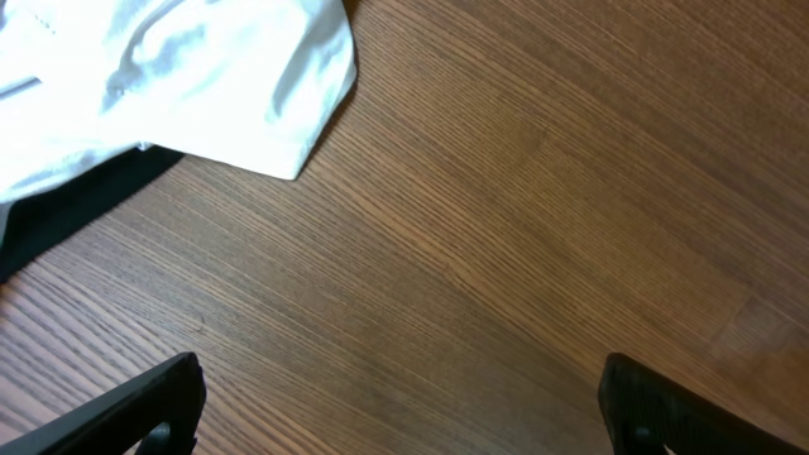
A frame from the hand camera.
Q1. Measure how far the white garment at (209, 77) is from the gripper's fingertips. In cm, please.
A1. It's 17.1 centimeters.

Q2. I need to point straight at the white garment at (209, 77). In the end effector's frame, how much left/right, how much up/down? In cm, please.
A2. It's 9.2 centimeters left and 5.1 centimeters up.

